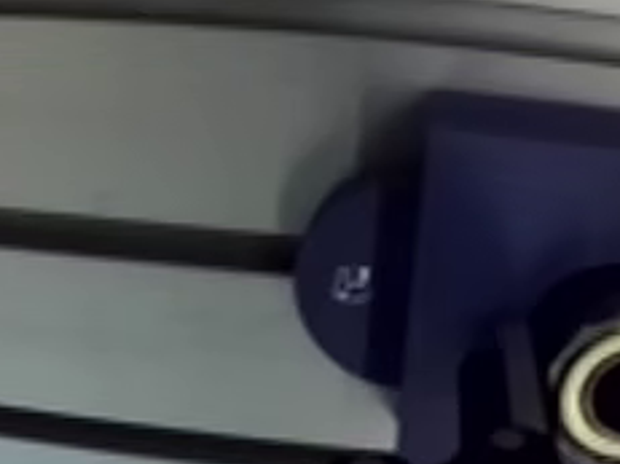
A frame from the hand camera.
how far away is the housing at [613, 205] from the camera in this shot
Use cm. Answer: 16.8 cm
Who is nearer to the camera, the spot at pixel [468, 282] or the spot at pixel [92, 379]? Answer: the spot at pixel [468, 282]
Along the viewing direction, how far away is the spot at pixel [186, 199] (cm)? Answer: 20.4 cm
